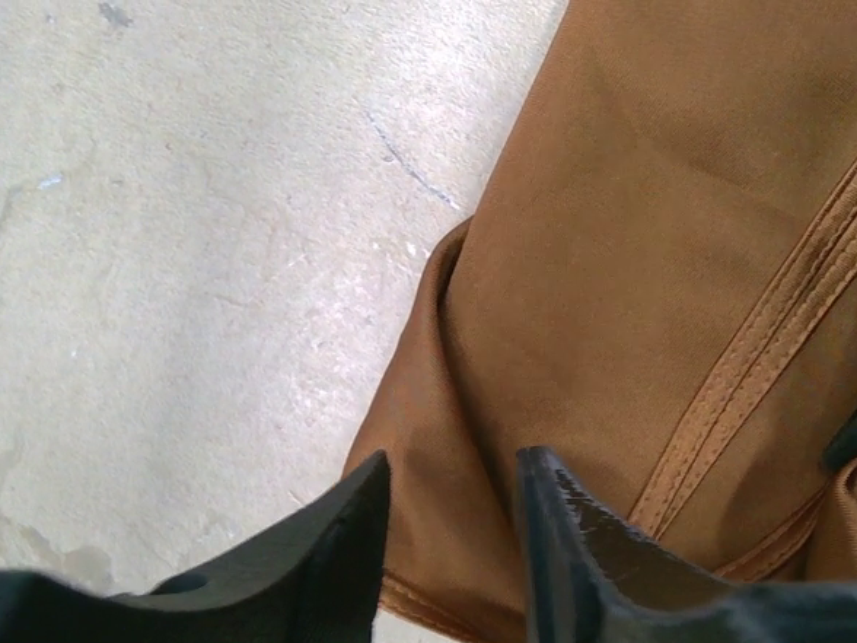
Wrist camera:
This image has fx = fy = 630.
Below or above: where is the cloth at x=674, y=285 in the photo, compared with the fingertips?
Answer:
above
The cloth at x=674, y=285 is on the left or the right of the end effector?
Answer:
right
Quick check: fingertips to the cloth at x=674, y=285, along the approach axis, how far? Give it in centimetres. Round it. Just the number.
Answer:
3
